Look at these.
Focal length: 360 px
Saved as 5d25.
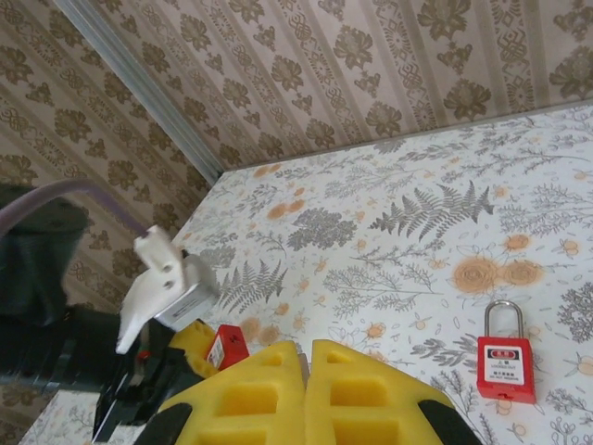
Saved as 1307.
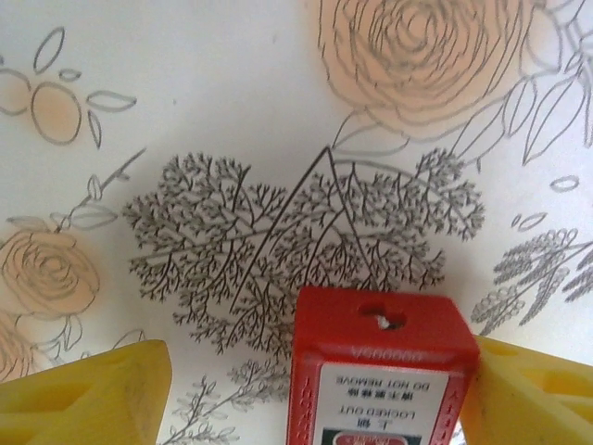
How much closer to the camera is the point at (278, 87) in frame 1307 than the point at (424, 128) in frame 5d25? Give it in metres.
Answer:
0.554 metres
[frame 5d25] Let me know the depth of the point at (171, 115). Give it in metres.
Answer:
Approximately 0.869 metres
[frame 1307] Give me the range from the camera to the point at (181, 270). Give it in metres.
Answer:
Approximately 0.092 metres
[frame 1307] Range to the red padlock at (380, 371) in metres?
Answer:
Approximately 0.075 metres
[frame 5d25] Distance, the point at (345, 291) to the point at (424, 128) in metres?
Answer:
Approximately 0.347 metres
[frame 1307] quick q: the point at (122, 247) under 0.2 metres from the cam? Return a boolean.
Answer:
True
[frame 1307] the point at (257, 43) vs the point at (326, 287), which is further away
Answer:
The point at (326, 287)
